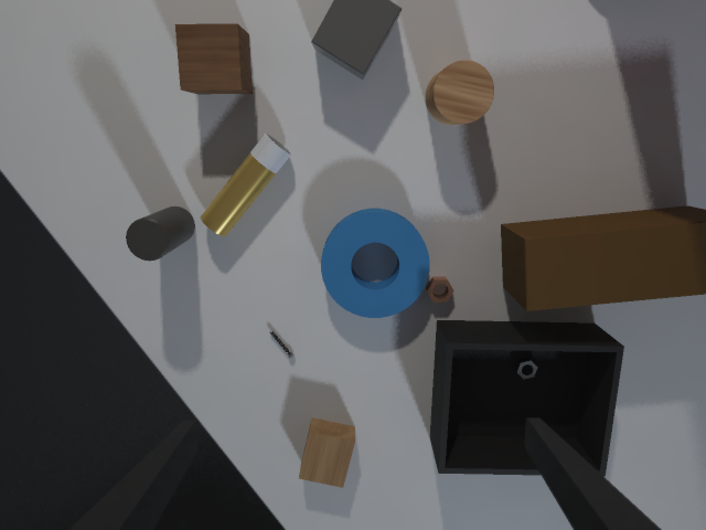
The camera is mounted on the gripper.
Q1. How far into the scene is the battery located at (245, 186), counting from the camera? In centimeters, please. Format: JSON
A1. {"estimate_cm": 34.5}

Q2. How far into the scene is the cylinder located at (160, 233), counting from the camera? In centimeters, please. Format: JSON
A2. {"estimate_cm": 31.8}

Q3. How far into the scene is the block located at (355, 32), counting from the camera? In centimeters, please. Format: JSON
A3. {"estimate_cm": 31.2}

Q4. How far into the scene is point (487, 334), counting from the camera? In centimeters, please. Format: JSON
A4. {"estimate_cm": 36.2}

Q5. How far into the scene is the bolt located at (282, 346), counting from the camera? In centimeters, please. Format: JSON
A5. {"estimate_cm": 38.9}

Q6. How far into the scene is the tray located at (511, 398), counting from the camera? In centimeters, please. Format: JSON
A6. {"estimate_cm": 39.8}

